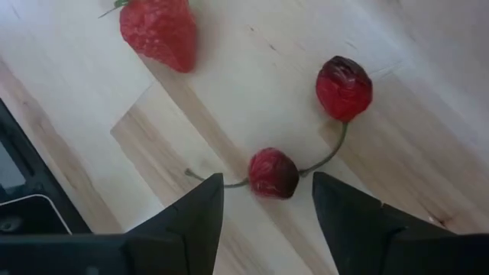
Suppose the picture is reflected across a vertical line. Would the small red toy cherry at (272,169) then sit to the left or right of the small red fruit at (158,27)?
Left.
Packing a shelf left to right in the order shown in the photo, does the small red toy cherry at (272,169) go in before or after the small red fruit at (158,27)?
After.
